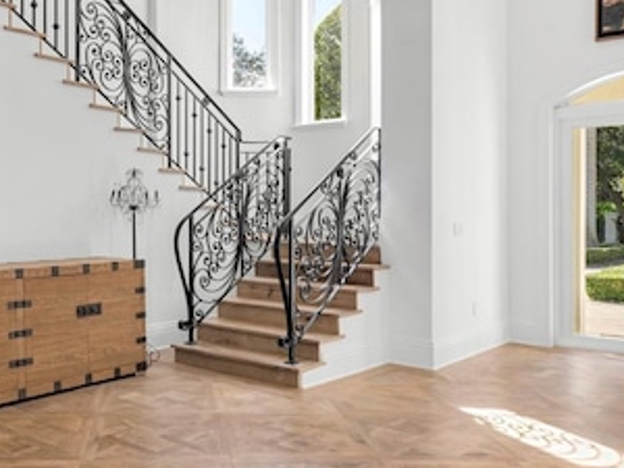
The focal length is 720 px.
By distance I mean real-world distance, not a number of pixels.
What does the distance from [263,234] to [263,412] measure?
108 inches

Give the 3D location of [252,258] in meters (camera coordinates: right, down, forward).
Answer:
(-0.60, 0.24, 7.07)

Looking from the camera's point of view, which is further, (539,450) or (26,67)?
(26,67)

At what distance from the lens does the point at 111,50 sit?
712 cm

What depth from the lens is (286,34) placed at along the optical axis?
29.2ft

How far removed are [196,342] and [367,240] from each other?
1.76 metres

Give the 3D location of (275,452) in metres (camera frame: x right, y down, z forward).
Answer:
(-0.21, 1.18, 3.99)

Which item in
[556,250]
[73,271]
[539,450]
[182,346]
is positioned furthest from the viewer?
[556,250]

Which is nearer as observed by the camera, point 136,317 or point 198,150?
point 136,317

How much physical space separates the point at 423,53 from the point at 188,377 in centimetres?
333

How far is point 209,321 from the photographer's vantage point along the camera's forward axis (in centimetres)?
664

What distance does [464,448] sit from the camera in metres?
4.24

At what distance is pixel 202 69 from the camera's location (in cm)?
858

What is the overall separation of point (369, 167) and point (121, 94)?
2.51 meters

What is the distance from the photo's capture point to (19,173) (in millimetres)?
5368

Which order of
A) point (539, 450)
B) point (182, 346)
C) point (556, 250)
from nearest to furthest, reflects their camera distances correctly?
point (539, 450) < point (182, 346) < point (556, 250)

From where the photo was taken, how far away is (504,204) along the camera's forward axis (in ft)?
24.9

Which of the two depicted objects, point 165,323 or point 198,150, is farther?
point 198,150

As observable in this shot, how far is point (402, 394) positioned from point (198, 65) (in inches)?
193

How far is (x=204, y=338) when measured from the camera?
625 cm

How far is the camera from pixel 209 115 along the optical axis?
322 inches

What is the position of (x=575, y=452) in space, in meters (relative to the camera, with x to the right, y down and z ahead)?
(1.39, 1.18, 4.27)

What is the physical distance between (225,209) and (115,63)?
5.98 ft
